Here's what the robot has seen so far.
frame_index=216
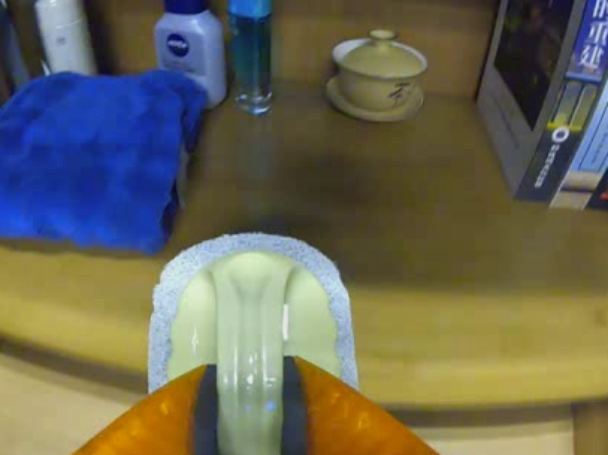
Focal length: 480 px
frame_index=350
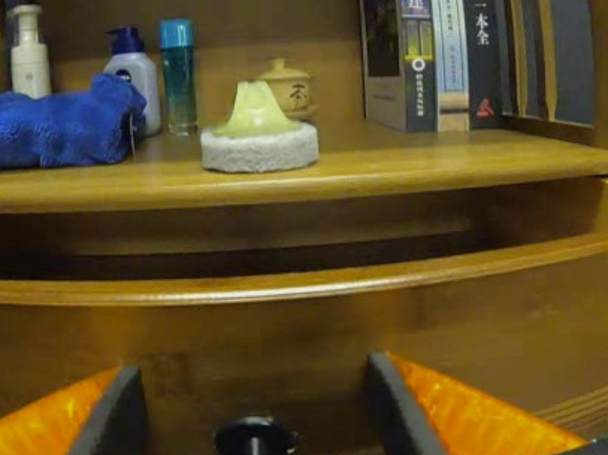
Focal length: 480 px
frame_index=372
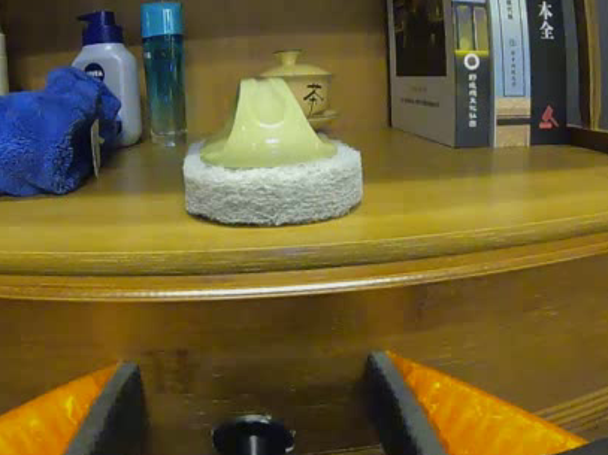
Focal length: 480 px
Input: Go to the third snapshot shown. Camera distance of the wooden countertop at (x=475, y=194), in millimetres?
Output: 211 mm.
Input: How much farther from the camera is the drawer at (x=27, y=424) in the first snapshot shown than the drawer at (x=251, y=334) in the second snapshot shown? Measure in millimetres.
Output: 151 mm.
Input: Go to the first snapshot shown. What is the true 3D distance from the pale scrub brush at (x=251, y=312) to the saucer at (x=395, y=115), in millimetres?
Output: 332 mm.
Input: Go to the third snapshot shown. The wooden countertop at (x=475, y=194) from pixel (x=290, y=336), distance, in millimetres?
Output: 116 mm.
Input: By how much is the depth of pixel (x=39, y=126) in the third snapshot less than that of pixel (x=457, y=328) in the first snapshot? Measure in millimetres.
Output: 43 mm.
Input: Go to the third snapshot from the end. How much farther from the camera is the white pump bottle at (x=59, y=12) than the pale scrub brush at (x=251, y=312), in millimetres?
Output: 217 mm.
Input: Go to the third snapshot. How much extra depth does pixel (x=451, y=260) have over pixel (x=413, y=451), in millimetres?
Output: 56 mm.
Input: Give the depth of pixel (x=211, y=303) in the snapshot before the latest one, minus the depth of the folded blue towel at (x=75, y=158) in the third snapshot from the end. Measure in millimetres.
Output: -153 mm.
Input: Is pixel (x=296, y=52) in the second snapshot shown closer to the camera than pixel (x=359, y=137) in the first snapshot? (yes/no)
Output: No.
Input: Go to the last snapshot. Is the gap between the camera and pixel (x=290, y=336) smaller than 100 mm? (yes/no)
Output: No.
